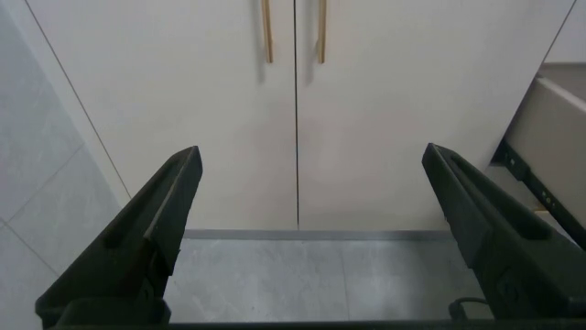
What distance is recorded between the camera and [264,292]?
762mm

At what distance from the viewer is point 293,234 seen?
85.5 cm

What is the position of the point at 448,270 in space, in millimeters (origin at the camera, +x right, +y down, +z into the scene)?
(424, 267, 791)

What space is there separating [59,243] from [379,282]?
2.363ft

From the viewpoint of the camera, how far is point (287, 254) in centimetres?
84.3

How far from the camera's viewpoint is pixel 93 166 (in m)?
0.639

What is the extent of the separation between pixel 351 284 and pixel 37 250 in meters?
0.671

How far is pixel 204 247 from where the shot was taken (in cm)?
86.8

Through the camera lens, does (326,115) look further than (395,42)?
Yes

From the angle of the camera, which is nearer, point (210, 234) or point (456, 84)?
point (456, 84)

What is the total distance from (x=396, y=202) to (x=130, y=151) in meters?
0.601

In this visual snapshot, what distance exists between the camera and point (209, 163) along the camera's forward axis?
63.7cm

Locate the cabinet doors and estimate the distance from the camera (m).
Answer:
(289, 101), 0.540 m

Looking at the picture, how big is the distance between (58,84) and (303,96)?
44.3cm

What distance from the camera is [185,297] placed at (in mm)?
758

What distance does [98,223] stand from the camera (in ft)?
2.161

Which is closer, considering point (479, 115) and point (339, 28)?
point (339, 28)

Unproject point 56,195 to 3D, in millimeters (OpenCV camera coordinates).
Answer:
(-437, 45, 550)
